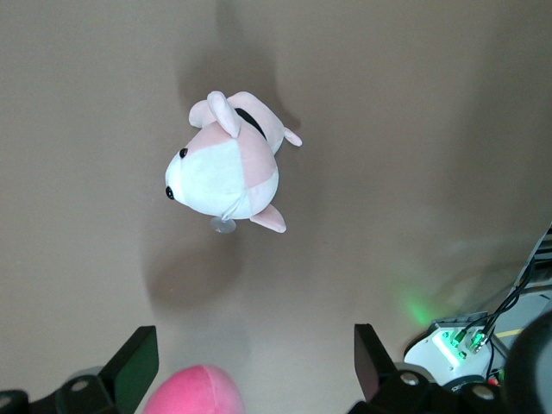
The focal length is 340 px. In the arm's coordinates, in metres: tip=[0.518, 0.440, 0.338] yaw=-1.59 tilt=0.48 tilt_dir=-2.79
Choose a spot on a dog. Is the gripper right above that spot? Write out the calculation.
Dog: pixel (226, 172)
Where the gripper would land: (228, 171)
Gap right in the picture: about -0.002 m
Gap up in the picture: about -0.001 m
Picture right, in the arm's axes = (cos(yaw), sin(yaw)) = (cos(-1.59), sin(-1.59)) = (-0.019, -1.000)
Picture up, in the arm's axes = (-sin(yaw), cos(yaw)) = (1.000, -0.019)
Move = gap right * picture right + gap up * picture up = -0.002 * (-0.019, -1.000) + (-0.001) * (1.000, -0.019) = (-0.001, 0.002) m
Target = tip + move = (0.518, 0.440) + (-0.001, 0.002) = (0.517, 0.442) m
Distance to move = sqrt((-0.001)^2 + 0.002^2) = 0.002 m
Lined up (within 0.02 m)? 0.002 < 0.02, so yes
